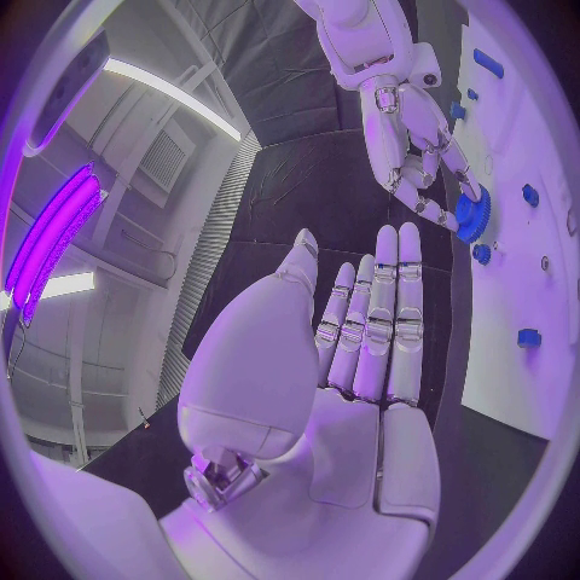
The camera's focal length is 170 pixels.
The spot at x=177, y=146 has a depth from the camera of 1372 mm.
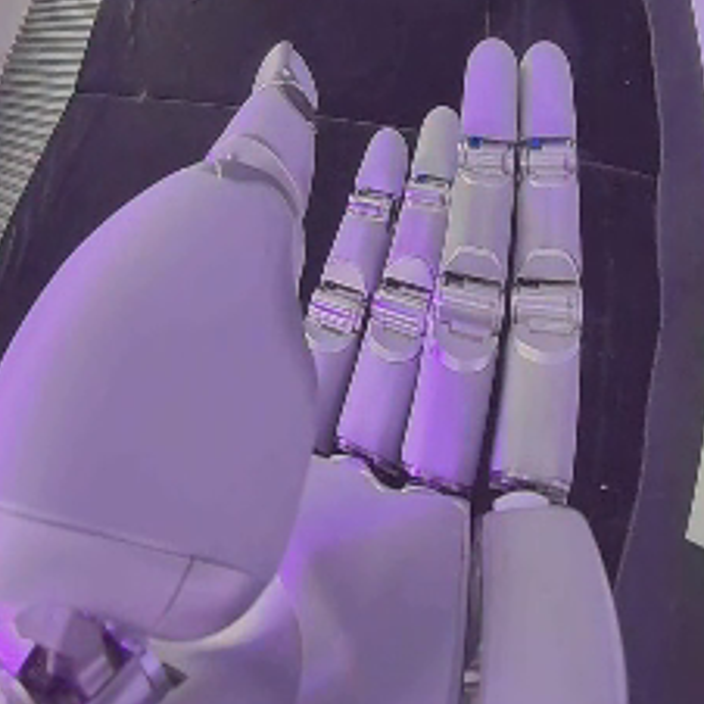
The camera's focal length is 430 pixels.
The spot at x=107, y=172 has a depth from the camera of 773 mm.
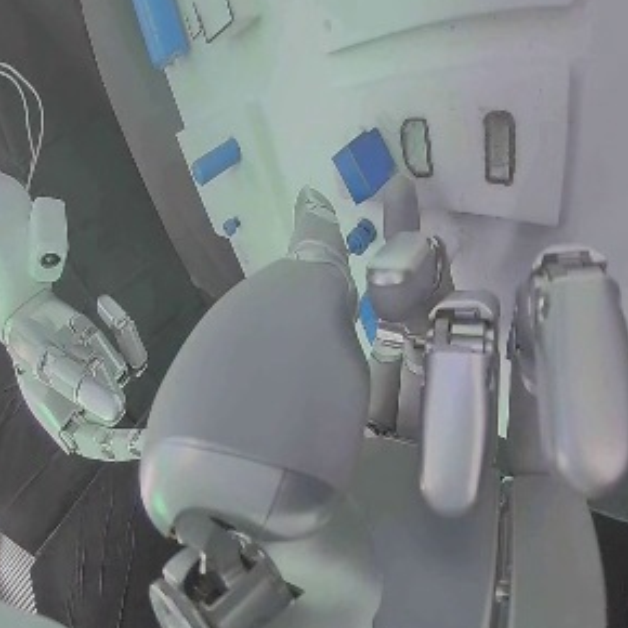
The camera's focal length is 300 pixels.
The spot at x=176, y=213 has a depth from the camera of 421 mm.
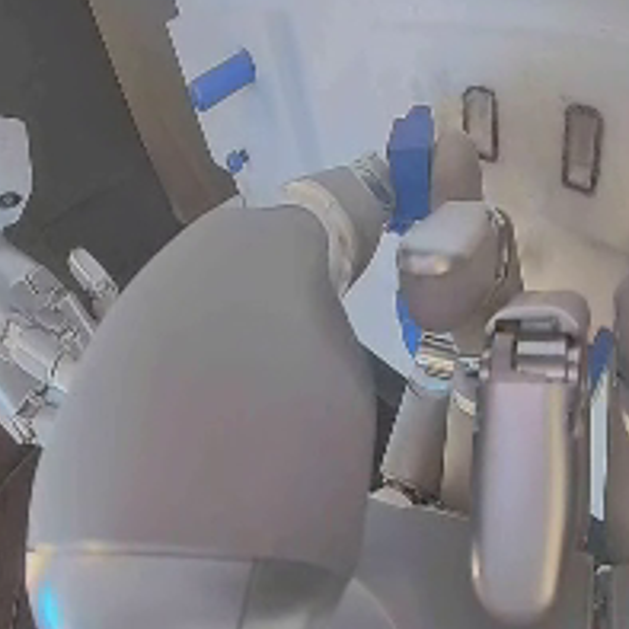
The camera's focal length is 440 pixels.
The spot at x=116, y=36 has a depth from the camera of 465 mm.
